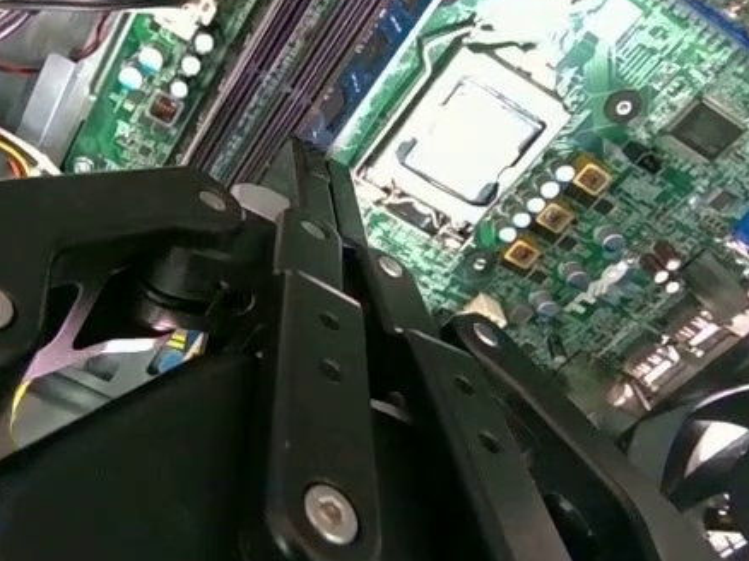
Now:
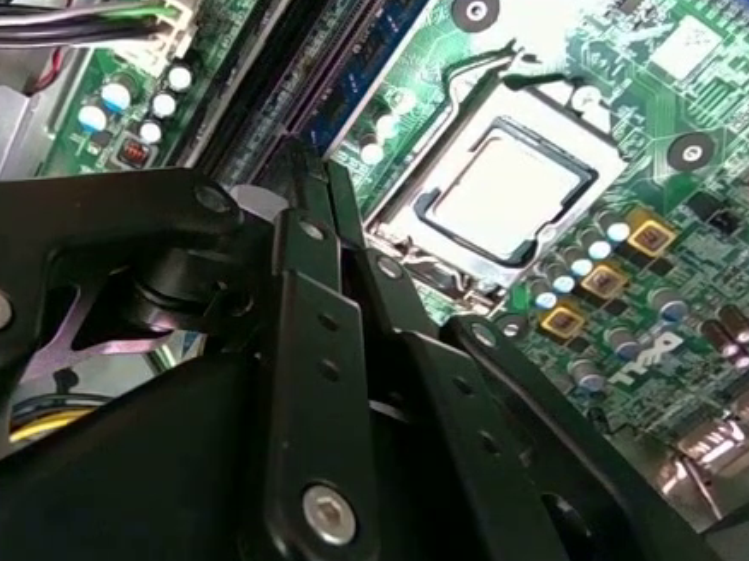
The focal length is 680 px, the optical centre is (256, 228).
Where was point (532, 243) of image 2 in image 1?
[494, 185]
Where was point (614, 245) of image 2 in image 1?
[563, 185]
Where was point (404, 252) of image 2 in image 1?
[388, 193]
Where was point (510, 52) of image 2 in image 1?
[471, 22]
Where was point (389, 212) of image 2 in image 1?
[375, 159]
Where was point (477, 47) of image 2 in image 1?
[445, 18]
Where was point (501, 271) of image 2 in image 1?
[469, 209]
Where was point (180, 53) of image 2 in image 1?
[205, 22]
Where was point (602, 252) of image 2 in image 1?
[552, 191]
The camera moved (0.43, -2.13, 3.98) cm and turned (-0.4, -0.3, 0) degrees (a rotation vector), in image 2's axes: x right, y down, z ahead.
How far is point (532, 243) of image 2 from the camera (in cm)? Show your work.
Match in image 1: (494, 185)
Lens distortion: small
Corrected for the turn = (494, 185) rotated by (0.4, 0.3, 0) degrees = (498, 180)
Parallax in y = 180 - 243 = -63 px
Pixels from centre = 180 - 228 = -48 px
Depth = (focal length * move down - pixels from centre * move ahead) / parallax = (680 * (-2.13) - (-48) * 3.98) / (-63) = (-1448.4 - (-191.04)) / (-63) = -1257.36 / (-63) = 20.0 cm
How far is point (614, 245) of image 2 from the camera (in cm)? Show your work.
Match in image 1: (563, 185)
Lens distortion: small
Corrected for the turn = (563, 185) rotated by (0.4, 0.3, 0) degrees = (567, 180)
Parallax in y = 180 - 245 = -65 px
Pixels from centre = 180 - 228 = -48 px
Depth = (focal length * move down - pixels from centre * move ahead) / parallax = (680 * (-2.13) - (-48) * 3.98) / (-65) = (-1448.4 - (-191.04)) / (-65) = -1257.36 / (-65) = 19.3 cm
